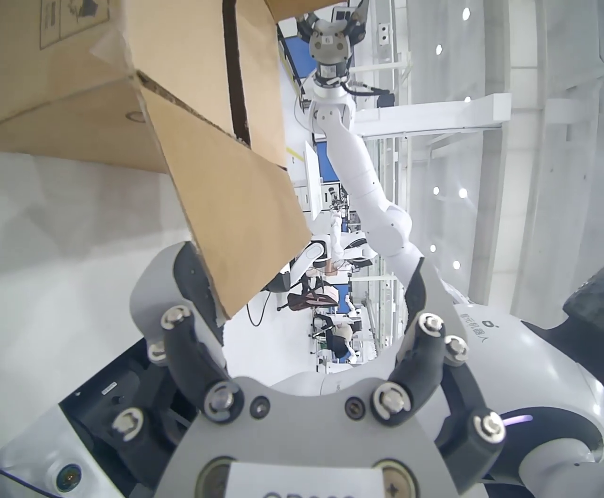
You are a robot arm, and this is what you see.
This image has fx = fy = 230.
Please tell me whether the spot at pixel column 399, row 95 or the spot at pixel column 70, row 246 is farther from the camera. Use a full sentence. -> Between the spot at pixel column 399, row 95 and the spot at pixel column 70, row 246, the greater distance from the camera belongs to the spot at pixel column 399, row 95.
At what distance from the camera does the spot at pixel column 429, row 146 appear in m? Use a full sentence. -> The camera sees the spot at pixel column 429, row 146 at a depth of 6.09 m.
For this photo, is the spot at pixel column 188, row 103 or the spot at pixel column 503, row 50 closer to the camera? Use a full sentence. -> Comparing how far the spot at pixel column 188, row 103 and the spot at pixel column 503, row 50 are from the camera, the nearer is the spot at pixel column 188, row 103.
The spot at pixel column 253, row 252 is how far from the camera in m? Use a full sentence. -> The distance between the lens and the spot at pixel column 253, row 252 is 0.17 m.
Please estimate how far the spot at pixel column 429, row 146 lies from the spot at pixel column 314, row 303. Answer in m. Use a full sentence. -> The Euclidean distance from the spot at pixel column 429, row 146 to the spot at pixel column 314, row 303 measures 5.78 m.
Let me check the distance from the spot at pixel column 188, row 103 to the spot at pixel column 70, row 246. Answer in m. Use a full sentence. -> The segment joining the spot at pixel column 188, row 103 and the spot at pixel column 70, row 246 has a length of 0.19 m.
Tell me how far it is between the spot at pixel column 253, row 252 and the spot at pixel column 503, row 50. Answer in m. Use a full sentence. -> Measured in 3D, the distance from the spot at pixel column 253, row 252 to the spot at pixel column 503, row 50 is 5.94 m.
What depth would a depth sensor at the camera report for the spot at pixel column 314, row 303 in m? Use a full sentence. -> In camera coordinates, the spot at pixel column 314, row 303 has a depth of 2.89 m.
